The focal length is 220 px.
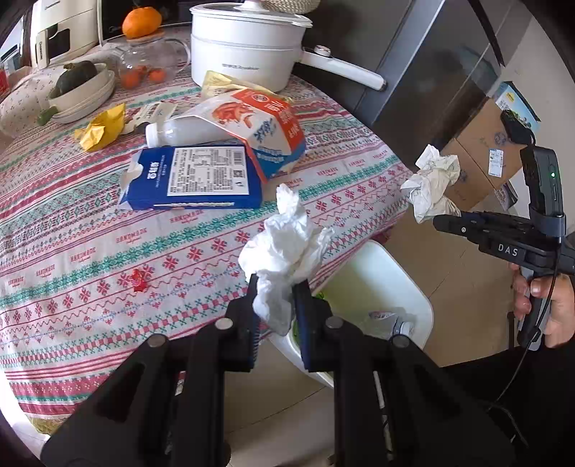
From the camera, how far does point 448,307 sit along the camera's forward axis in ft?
2.096

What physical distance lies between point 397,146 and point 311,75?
15.00 inches

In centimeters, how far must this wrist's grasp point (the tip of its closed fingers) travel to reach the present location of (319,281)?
12.5

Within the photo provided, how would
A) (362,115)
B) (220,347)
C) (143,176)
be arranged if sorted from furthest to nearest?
(362,115), (143,176), (220,347)

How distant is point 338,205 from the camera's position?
0.973ft

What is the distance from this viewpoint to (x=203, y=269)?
0.705ft

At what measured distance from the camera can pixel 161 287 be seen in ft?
0.633

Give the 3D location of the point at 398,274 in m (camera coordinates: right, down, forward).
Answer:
(0.208, 0.084, 0.337)

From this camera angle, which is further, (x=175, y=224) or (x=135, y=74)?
(x=135, y=74)

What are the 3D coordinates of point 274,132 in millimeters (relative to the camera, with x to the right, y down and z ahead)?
(-4, -112, 247)

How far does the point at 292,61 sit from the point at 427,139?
73.2cm

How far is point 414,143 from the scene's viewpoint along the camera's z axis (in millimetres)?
709

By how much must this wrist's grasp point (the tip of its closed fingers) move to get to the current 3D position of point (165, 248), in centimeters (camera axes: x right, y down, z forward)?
(-12.0, -1.1, 8.3)

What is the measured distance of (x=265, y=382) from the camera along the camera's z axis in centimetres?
41.7

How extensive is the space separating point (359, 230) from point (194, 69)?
416 millimetres

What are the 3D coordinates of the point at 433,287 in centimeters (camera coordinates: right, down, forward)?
(58.5, 22.9, 66.1)

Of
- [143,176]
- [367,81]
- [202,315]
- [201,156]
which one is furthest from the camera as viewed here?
[367,81]

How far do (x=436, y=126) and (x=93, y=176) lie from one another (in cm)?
106.0

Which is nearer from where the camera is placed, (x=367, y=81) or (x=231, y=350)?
(x=231, y=350)

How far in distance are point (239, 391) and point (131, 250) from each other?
40.6 centimetres

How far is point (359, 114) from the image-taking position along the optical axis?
20.18 inches

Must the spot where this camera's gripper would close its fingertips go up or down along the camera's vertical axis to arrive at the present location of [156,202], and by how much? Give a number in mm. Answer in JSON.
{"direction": "up", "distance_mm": 61}

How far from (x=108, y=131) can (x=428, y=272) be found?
38.77 inches

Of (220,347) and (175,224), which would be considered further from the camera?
(175,224)

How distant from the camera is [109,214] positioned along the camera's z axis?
21.0 cm

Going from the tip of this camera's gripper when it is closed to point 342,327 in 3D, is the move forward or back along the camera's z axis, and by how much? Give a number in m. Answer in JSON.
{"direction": "back", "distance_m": 0.055}

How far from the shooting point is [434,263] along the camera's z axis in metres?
0.716
